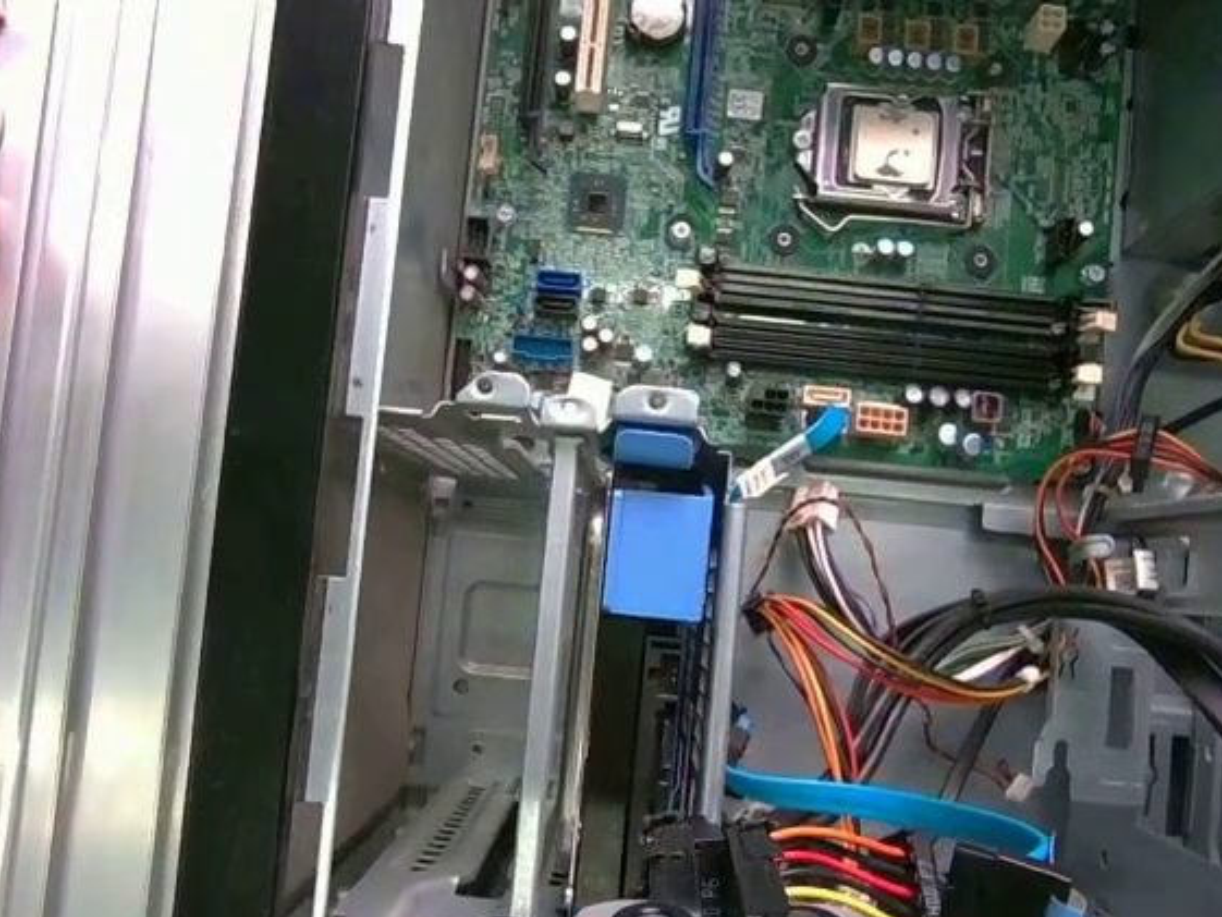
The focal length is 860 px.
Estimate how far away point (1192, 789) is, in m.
0.265
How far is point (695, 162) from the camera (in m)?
0.331
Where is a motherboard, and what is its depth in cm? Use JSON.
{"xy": [785, 208], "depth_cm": 33.1}
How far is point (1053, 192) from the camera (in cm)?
33.3
